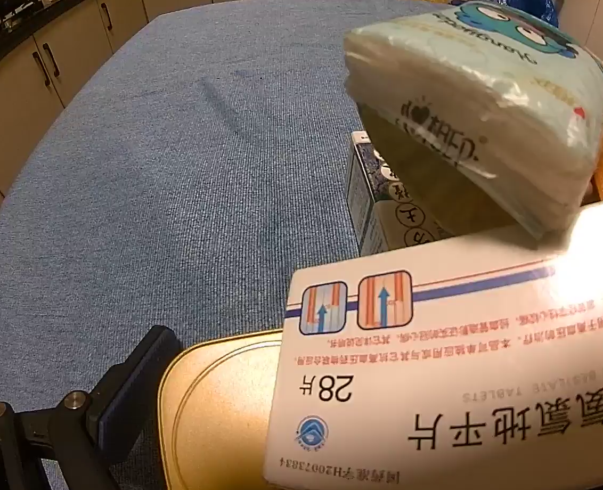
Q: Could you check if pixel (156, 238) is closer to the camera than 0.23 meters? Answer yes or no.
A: Yes
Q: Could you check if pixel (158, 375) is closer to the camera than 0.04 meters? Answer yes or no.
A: No
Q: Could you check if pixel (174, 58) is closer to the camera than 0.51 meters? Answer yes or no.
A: Yes
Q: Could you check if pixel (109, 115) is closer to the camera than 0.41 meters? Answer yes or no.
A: Yes
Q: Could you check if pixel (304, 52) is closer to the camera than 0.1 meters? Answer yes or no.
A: No
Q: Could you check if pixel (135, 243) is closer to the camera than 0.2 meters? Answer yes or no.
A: Yes
